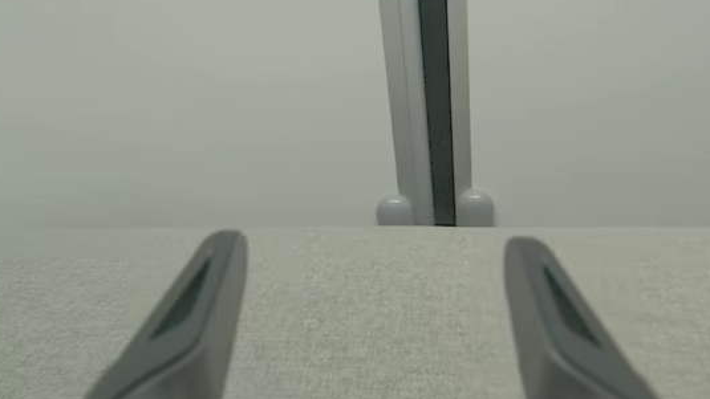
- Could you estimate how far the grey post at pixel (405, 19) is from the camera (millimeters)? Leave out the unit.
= 606
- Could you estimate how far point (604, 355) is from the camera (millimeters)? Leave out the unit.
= 79
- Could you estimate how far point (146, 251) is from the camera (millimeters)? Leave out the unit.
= 376
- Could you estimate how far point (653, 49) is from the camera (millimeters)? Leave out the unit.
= 566
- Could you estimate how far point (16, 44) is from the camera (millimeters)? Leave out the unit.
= 686
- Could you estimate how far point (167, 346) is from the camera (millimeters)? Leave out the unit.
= 82
